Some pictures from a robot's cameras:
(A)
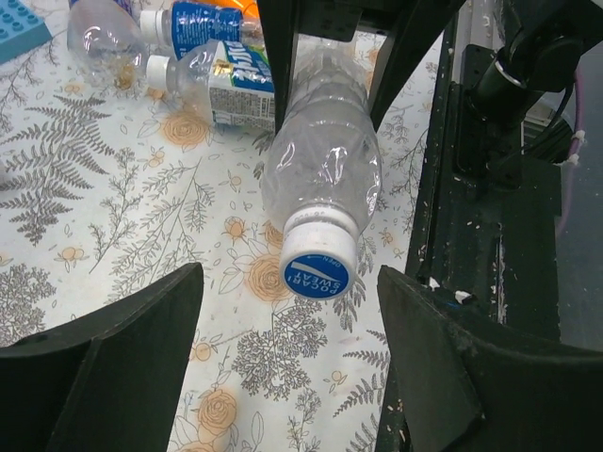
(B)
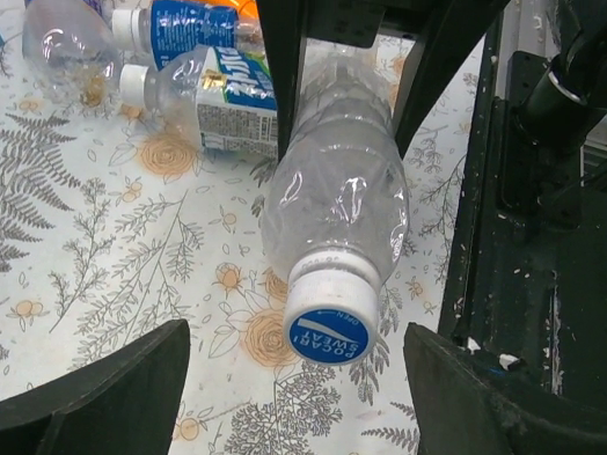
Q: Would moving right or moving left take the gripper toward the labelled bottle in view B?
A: Left
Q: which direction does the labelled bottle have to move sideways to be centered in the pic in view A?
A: Right
